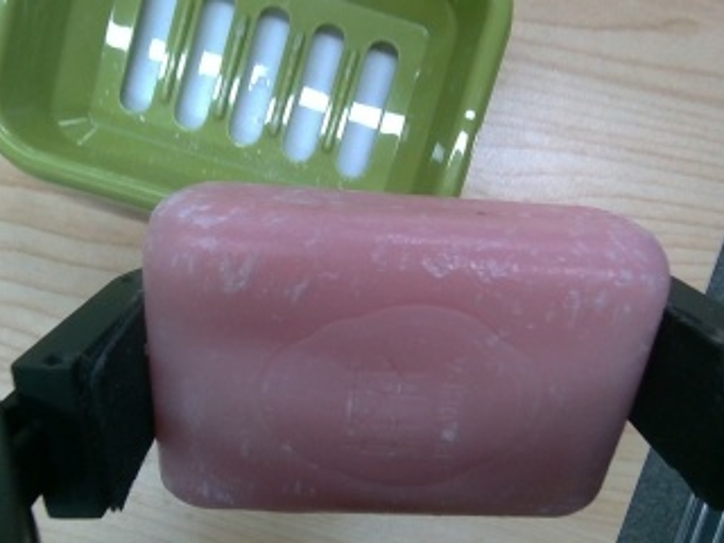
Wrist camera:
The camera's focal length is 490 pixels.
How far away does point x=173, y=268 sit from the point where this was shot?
6.5cm or so.
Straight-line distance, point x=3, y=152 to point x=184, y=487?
I'd say 9.9cm.
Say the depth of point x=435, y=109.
14.7cm.
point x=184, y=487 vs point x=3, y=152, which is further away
It's point x=3, y=152.
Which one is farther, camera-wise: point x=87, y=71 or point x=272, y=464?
Point x=87, y=71 is the farther one.
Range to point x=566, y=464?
Roughly 7.7cm from the viewpoint.
